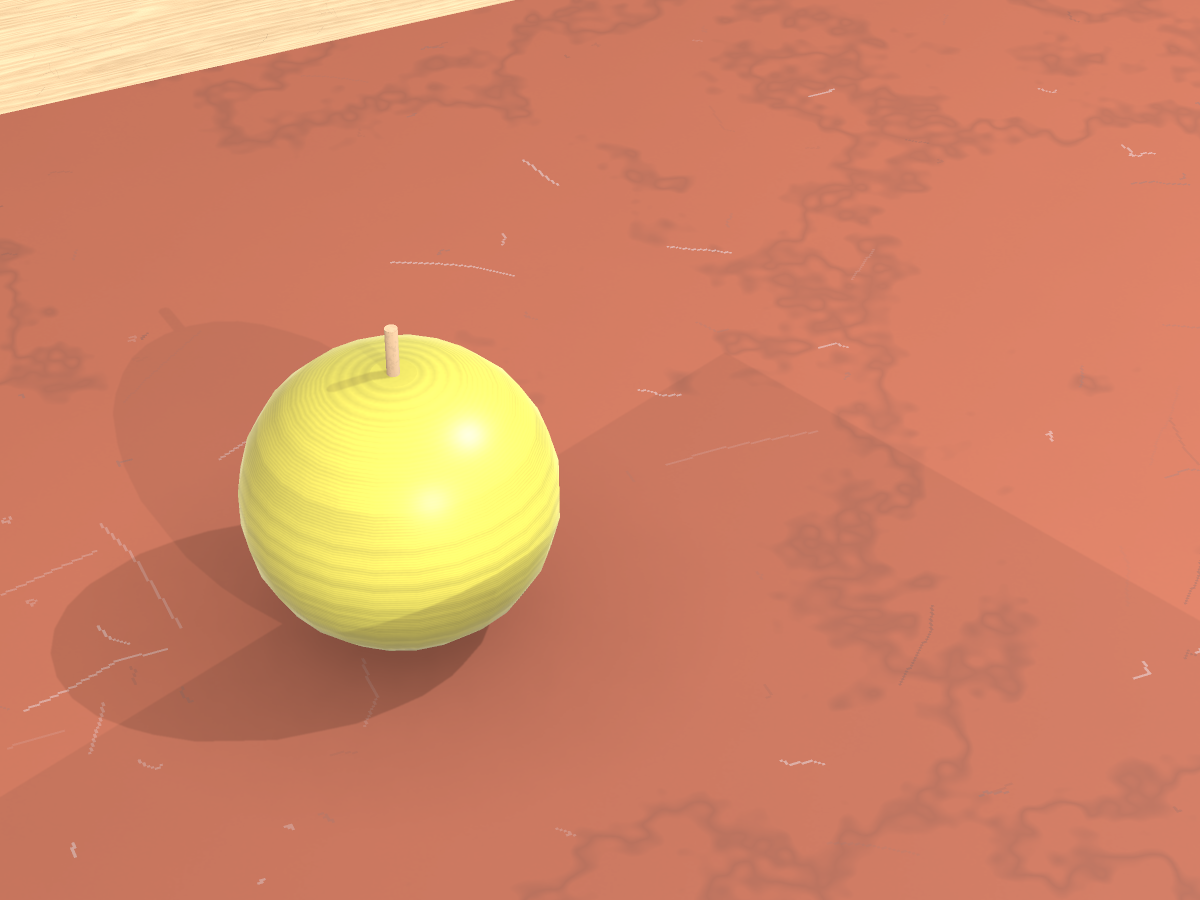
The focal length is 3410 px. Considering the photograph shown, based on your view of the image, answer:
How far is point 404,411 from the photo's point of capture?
622mm

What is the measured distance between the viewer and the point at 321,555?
0.622 m

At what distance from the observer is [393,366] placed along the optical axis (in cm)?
62.7

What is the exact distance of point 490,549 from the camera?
2.048 feet

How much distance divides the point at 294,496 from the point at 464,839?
7.0 centimetres

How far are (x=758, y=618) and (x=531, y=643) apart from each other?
0.044m

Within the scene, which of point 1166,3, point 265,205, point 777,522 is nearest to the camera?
point 777,522

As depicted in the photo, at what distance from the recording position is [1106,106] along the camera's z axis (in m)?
0.806

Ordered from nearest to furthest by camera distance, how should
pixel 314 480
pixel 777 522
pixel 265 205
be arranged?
pixel 314 480, pixel 777 522, pixel 265 205

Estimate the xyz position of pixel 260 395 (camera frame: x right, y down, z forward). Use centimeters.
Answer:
(-7.1, -1.1, 71.8)

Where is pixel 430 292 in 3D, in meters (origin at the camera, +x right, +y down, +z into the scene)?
(-0.037, -0.034, 0.747)

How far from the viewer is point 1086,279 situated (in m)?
0.749

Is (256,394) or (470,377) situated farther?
(256,394)

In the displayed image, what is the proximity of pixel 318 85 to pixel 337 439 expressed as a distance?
0.703 ft

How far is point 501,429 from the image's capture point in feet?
2.058

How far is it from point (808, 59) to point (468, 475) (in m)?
0.238

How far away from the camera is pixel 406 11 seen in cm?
254.9

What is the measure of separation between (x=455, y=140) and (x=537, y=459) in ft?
0.592

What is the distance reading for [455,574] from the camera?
24.50 inches

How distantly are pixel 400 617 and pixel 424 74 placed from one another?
0.747 feet

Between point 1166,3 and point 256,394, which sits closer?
point 256,394

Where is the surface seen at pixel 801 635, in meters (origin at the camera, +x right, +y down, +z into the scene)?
(0.039, 0.036, 0.656)
